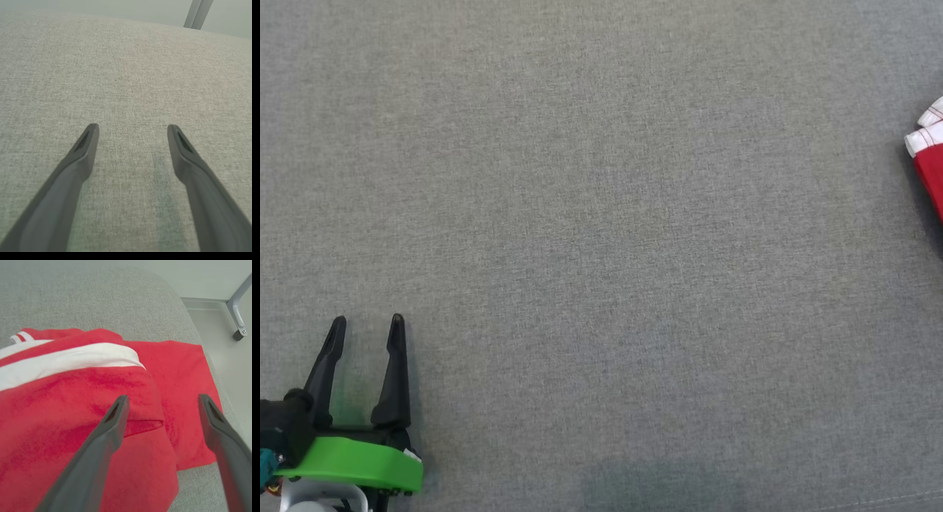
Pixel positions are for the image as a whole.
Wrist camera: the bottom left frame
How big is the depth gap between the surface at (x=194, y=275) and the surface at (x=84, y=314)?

38.8 cm.

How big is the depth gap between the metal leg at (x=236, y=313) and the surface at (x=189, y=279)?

11.7 cm.

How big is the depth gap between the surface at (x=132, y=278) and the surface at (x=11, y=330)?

9.1 cm.

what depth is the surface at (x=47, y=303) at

Its depth is about 22.8 cm.

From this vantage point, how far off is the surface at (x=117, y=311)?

25.0 cm.

